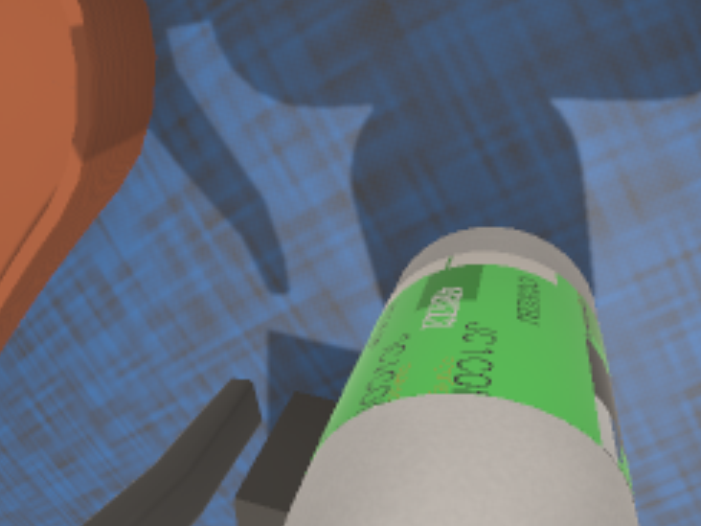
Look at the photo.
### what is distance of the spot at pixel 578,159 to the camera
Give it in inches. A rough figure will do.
4 in.

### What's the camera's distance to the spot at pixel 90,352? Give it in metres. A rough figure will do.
0.17 m.

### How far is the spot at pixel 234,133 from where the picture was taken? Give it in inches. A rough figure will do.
5 in.

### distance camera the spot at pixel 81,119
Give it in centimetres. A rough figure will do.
12 cm.

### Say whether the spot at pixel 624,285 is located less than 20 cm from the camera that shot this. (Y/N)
Y.

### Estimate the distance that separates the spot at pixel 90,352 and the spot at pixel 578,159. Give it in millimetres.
140 mm.

